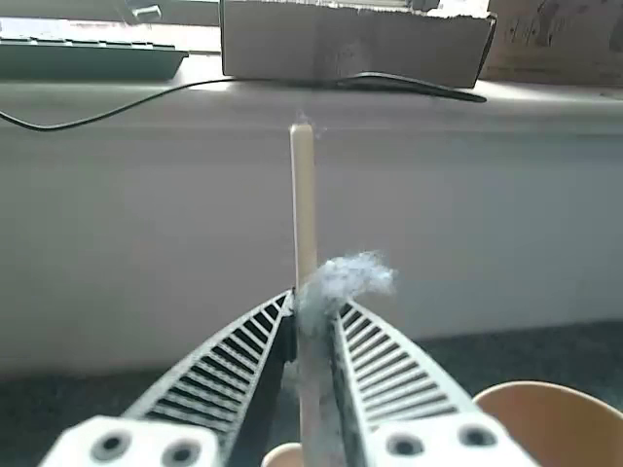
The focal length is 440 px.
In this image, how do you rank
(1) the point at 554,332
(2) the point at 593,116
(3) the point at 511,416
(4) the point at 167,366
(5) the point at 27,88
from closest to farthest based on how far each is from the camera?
(3) the point at 511,416 → (5) the point at 27,88 → (2) the point at 593,116 → (4) the point at 167,366 → (1) the point at 554,332

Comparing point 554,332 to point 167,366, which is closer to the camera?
point 167,366

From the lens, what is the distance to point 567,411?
0.18m

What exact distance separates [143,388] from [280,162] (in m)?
0.25

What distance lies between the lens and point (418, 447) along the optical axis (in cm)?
7.3

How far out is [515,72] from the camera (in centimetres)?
39.1

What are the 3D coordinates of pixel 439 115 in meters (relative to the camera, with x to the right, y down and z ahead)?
(0.099, -0.091, 0.340)

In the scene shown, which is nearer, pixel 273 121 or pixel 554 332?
pixel 273 121

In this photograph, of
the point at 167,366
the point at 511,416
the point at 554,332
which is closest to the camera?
the point at 511,416

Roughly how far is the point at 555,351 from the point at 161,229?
0.42m

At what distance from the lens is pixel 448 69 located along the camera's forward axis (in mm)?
316

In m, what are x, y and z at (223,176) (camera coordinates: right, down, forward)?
(-0.071, -0.046, 0.356)

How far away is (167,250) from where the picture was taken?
37.9 centimetres

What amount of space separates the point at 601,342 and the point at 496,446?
0.52 m

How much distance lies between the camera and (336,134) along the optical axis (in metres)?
0.36

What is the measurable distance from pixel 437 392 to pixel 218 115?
0.27m

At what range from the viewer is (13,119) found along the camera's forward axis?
0.26 metres

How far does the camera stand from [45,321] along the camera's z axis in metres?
0.39

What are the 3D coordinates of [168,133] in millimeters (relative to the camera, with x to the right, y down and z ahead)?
(-106, -74, 328)

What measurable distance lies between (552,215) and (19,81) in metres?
0.46

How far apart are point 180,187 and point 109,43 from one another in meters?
0.11

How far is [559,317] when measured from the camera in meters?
0.51

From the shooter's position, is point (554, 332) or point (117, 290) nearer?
point (117, 290)
